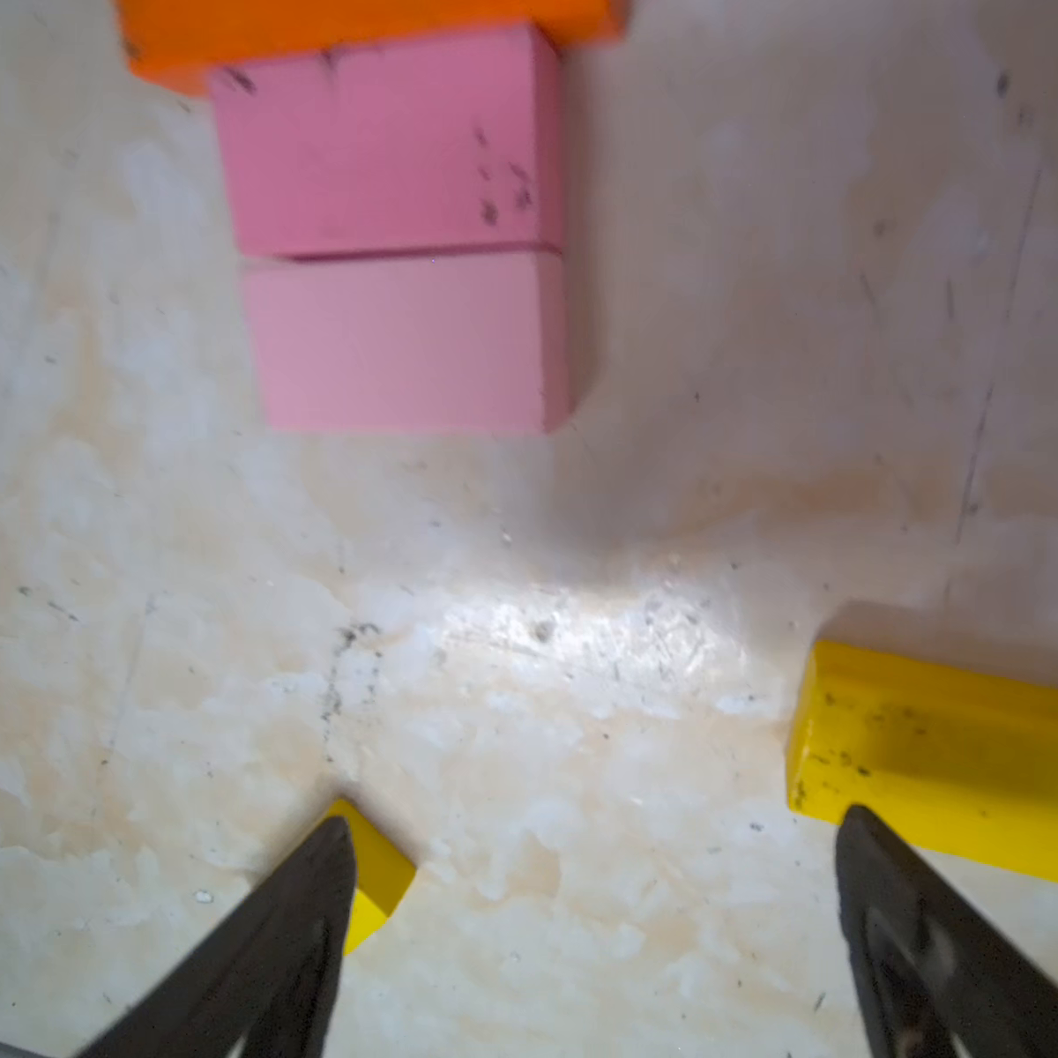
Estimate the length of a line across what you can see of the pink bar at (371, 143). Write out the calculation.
True size: about 6.2 cm
Opposite edges: (220, 148), (560, 137)
Size in the image = sqrt((560 - 220)^2 + (148 - 137)^2) = 340 px
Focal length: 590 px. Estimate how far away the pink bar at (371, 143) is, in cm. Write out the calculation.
Distance = focal length * true size / size in the image = 590 * 6.2 / 340 = 10.8 cm
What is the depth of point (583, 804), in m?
0.15
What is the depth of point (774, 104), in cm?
9.6
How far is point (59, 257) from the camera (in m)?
0.14
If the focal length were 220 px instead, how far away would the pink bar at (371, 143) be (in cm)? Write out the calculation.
Distance = focal length * true size / size in the image = 220 * 6.2 / 340 = 4.0 cm
